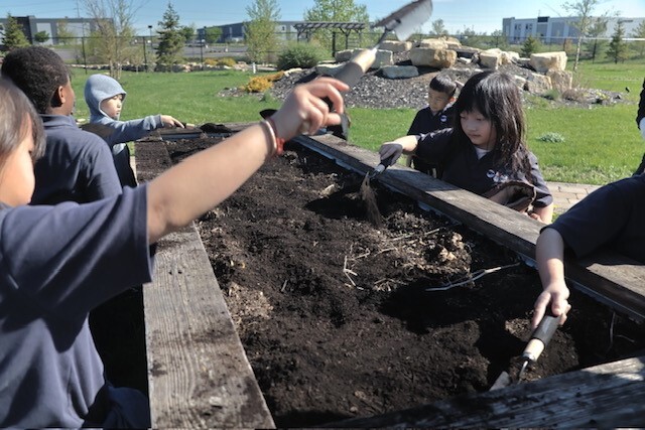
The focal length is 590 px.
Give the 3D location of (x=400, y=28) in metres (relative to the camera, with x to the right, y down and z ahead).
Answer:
(0.23, -0.55, 1.73)

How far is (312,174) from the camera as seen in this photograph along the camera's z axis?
468 cm

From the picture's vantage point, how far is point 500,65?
68.8 feet

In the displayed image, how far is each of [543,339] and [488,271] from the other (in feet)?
2.74

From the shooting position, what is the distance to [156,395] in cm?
147

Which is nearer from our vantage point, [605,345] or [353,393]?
[353,393]

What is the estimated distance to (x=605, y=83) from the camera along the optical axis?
76.0ft

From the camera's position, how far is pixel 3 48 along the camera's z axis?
38.2 m

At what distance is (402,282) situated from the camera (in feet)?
8.58

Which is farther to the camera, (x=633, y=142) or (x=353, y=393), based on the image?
(x=633, y=142)

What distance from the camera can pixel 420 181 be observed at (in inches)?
148

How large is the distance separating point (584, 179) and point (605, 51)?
148 feet

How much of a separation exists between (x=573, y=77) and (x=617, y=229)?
19.0 meters

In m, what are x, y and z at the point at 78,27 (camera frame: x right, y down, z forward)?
(-31.15, -23.89, 75.12)

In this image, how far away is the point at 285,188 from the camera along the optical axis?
14.1 feet

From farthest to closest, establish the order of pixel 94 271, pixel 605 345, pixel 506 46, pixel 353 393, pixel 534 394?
pixel 506 46, pixel 605 345, pixel 353 393, pixel 534 394, pixel 94 271

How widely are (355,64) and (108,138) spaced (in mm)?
2963

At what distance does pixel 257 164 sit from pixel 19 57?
2.03 meters

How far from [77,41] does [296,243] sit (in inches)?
2024

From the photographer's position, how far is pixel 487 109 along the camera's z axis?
3311 millimetres

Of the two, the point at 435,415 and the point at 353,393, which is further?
the point at 353,393

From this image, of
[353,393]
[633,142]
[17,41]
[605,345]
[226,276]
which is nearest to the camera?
[353,393]

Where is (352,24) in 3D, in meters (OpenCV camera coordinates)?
(1.69, -10.83, 33.50)
